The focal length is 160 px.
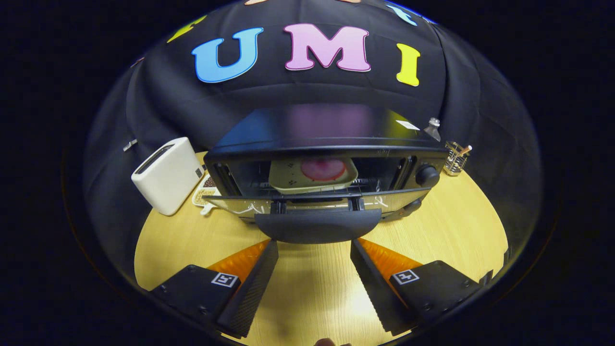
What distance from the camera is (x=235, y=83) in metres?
0.511

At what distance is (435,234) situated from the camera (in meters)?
0.231

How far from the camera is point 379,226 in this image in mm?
271

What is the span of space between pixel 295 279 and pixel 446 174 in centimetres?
53.6

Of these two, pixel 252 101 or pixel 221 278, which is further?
pixel 252 101

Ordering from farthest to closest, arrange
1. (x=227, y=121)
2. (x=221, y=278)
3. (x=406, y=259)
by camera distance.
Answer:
(x=227, y=121) → (x=406, y=259) → (x=221, y=278)

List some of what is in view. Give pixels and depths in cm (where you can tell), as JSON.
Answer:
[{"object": "pale yellow worktop", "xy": [447, 226]}, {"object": "black toaster oven", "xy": [326, 158]}, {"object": "lowered door handle", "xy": [317, 226]}, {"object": "cream tray", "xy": [288, 179], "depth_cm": 26.2}, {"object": "white toaster", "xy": [165, 175]}]

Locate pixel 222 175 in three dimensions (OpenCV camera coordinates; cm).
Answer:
(-10.0, -0.5, 15.6)

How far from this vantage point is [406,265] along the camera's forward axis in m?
0.080

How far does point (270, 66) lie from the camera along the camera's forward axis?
0.480m

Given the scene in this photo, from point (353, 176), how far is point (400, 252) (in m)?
0.184

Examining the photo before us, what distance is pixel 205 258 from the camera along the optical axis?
21.0 centimetres

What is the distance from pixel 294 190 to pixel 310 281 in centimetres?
17.1

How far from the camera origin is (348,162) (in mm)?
287

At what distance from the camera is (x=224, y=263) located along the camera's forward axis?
3.50 inches

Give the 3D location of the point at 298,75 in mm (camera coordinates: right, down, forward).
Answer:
(-60, -506, 529)

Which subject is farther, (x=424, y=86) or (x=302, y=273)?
(x=424, y=86)

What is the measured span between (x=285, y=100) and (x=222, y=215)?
586 mm
